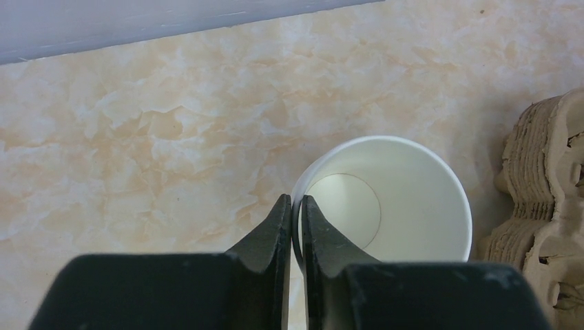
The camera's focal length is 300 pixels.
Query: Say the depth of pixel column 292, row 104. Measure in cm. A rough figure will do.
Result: Roughly 28 cm from the viewpoint.
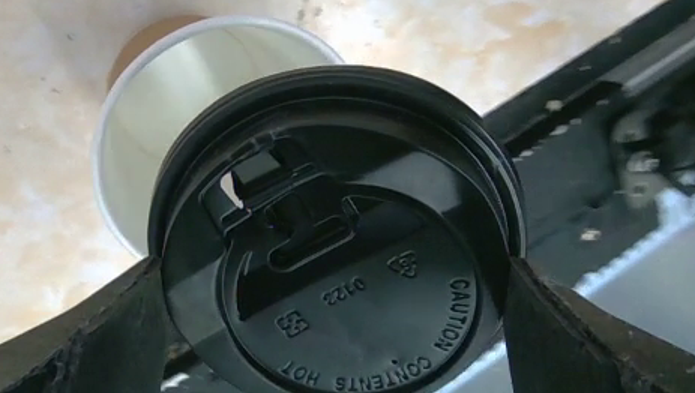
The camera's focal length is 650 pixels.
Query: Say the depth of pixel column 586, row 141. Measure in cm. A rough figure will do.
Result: Roughly 38 cm from the viewpoint.
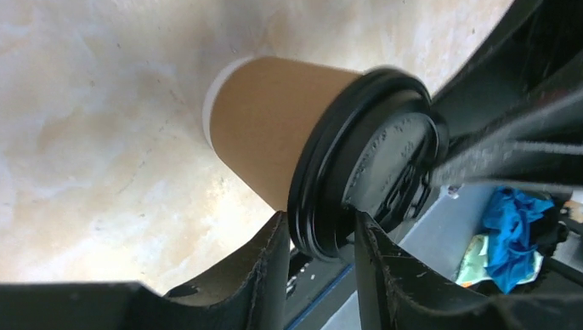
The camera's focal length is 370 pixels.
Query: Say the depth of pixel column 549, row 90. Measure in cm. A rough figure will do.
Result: Roughly 14 cm from the viewpoint.
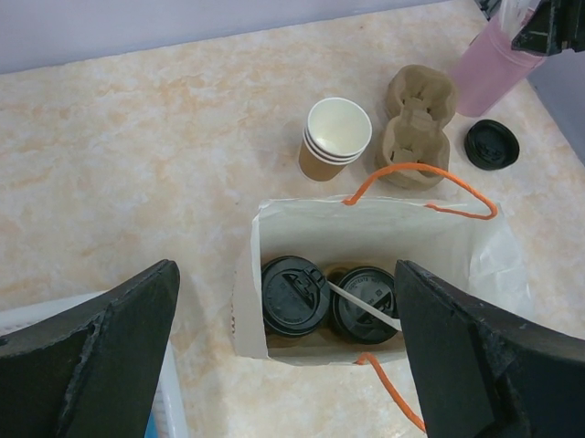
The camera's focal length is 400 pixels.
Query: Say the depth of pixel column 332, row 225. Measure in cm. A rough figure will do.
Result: Roughly 38 cm from the viewpoint.
